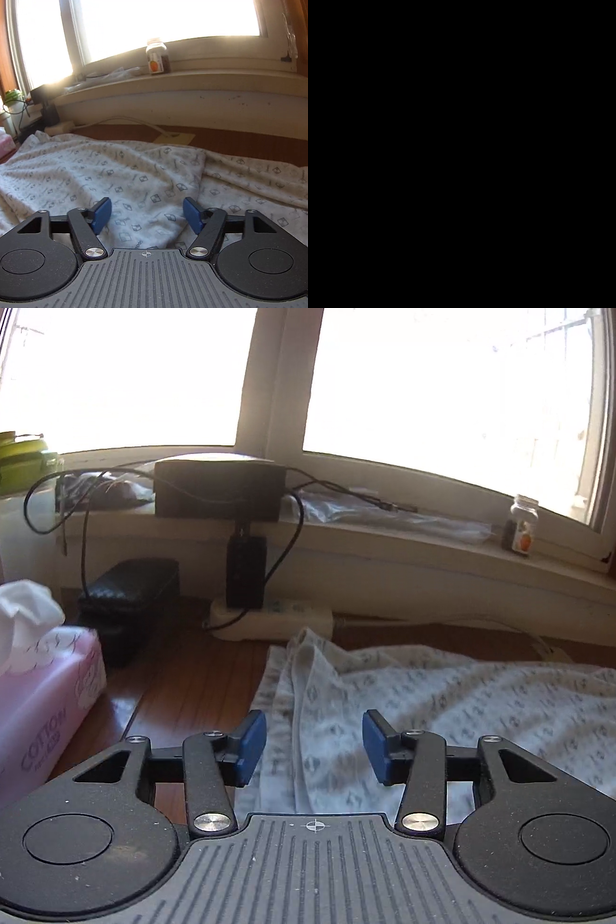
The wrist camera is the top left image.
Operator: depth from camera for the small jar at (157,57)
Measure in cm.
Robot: 33.6
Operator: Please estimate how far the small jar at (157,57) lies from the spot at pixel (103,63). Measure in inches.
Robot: 9.3
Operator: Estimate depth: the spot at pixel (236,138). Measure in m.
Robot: 0.285
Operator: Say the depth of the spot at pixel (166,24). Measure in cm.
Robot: 37.0
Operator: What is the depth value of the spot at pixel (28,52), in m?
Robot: 0.741
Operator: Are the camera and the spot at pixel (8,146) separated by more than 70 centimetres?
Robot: no
